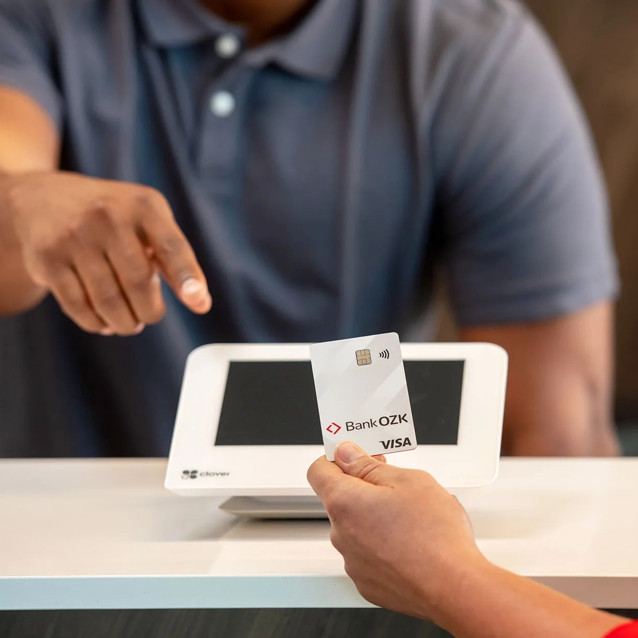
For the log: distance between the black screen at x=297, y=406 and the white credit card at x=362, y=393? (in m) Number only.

0.105

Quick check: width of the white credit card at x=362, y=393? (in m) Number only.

0.055

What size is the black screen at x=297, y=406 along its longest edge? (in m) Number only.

0.158

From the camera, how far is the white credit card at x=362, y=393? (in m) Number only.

0.869

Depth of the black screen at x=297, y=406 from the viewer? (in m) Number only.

0.963

